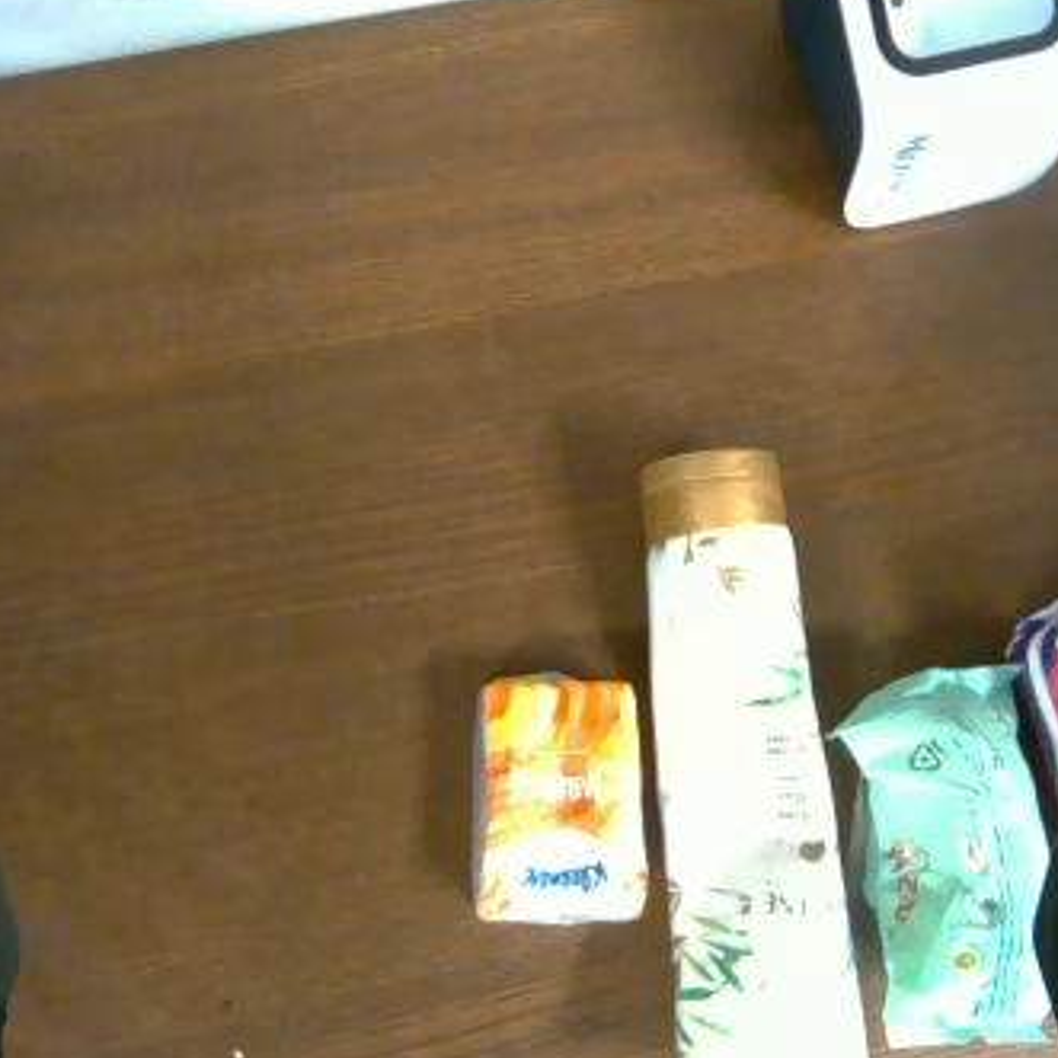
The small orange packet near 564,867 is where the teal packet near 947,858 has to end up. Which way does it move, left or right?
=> left
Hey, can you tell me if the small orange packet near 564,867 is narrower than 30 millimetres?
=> no
